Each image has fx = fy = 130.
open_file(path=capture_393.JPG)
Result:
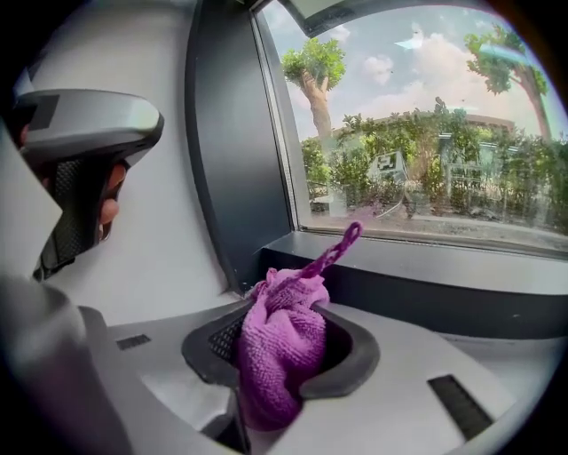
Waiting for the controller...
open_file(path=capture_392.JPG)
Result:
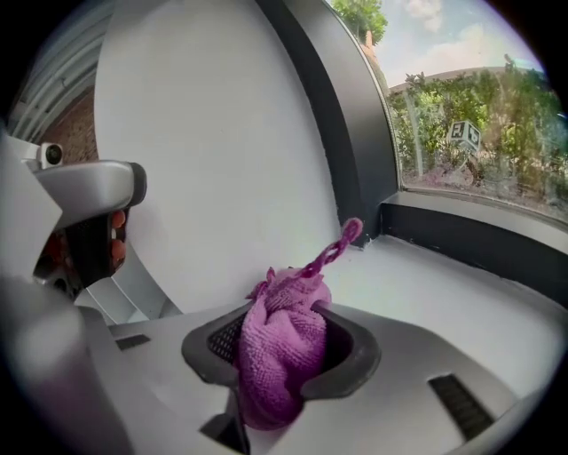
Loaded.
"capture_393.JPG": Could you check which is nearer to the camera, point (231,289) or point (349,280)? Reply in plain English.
It's point (349,280).
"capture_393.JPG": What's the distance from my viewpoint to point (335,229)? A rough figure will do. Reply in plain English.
I'd say 19 centimeters.
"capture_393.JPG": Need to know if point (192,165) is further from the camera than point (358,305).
Yes.
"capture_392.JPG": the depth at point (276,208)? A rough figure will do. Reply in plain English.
It's 15 centimeters away.
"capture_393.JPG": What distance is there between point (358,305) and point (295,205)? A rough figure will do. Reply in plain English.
The distance is about 16 centimeters.
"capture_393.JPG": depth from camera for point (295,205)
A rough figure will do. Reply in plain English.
I'd say 21 centimeters.
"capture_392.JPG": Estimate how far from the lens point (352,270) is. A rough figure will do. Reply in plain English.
15 centimeters.
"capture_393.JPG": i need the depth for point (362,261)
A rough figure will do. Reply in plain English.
Maybe 11 centimeters.
